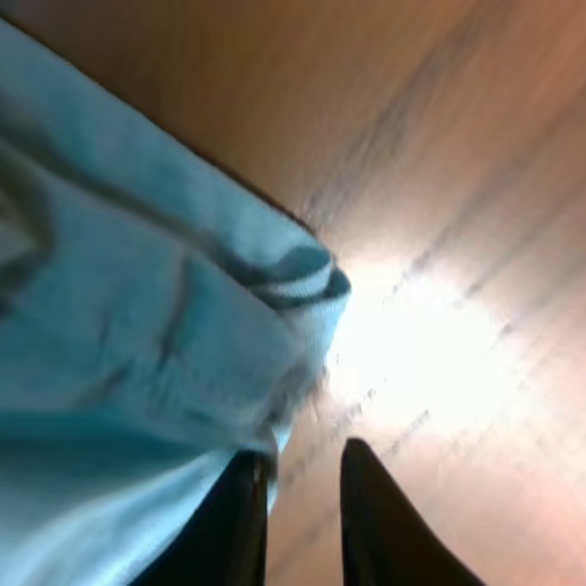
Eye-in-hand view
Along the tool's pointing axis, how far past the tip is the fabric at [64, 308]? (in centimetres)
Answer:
The fabric at [64, 308] is 0.7 centimetres ahead.
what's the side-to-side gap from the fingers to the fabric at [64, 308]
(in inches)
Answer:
Roughly 1.5 inches left for the fabric at [64, 308].
